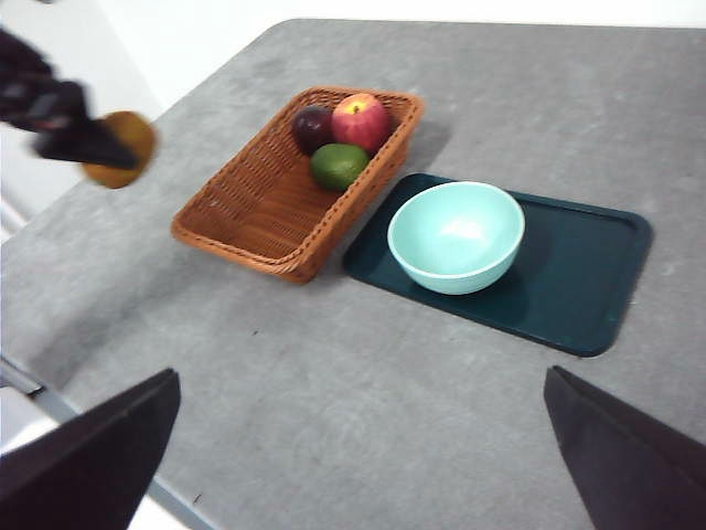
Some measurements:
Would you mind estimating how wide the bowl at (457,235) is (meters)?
Approximately 0.119 m.
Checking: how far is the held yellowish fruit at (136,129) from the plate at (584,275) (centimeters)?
About 41.1 cm, straight-line.
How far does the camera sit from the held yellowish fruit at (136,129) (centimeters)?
I'd estimate 43.0 cm.
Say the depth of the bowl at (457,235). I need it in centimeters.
Somewhere near 49.5 cm.
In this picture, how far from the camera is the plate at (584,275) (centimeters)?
I'd say 44.4 cm.
